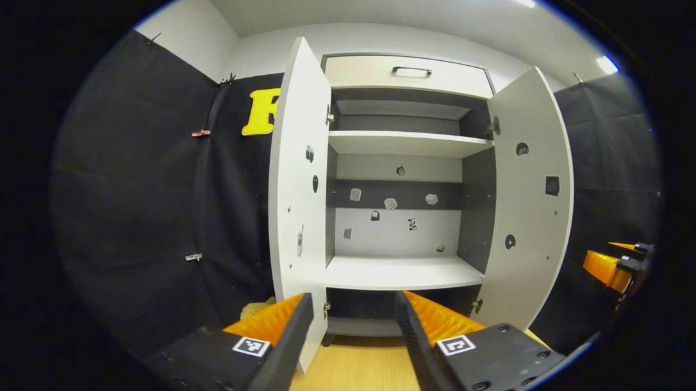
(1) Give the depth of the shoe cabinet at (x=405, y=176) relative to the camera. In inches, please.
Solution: roughly 30.6 in
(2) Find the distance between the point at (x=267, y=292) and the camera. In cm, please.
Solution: roughly 89.3 cm
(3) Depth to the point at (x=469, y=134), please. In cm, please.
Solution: roughly 63.4 cm
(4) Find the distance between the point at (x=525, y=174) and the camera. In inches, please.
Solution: roughly 13.3 in
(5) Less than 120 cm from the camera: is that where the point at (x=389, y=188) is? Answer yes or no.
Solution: yes
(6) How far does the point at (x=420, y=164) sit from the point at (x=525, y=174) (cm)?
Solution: roughly 45.2 cm
